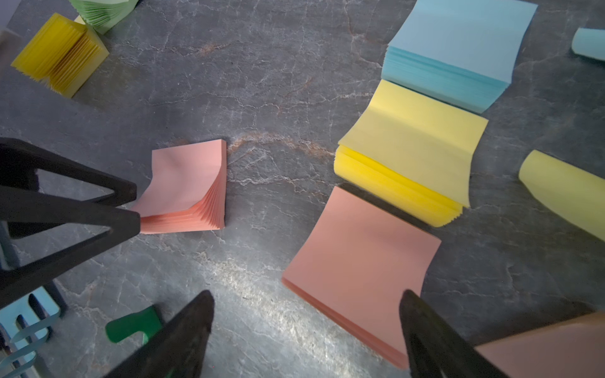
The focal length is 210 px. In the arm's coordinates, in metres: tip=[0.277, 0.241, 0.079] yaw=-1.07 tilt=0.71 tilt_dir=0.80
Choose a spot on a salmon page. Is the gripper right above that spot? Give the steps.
Salmon page: pixel (550, 350)
Spot straight below the gripper: (317, 288)
Error right in the picture ≈ 0.129 m
Error up in the picture ≈ -0.031 m
Picture right, in the arm's axes = (cos(yaw), sin(yaw)) = (cos(-1.07), sin(-1.07)) = (0.480, -0.877)
Picture up, in the arm's axes = (-sin(yaw), cos(yaw)) = (0.877, 0.480)
Move = error right × picture right + error up × picture up = 0.129 × (0.480, -0.877) + (-0.031) × (0.877, 0.480) = (0.035, -0.128) m
Target = tip + move = (0.277, 0.241) + (0.035, -0.128) = (0.312, 0.113) m
Length of the move = √(0.035² + (-0.128)²) = 0.133 m
Lined up (within 0.02 m)? 0.133 ≥ 0.02, so no
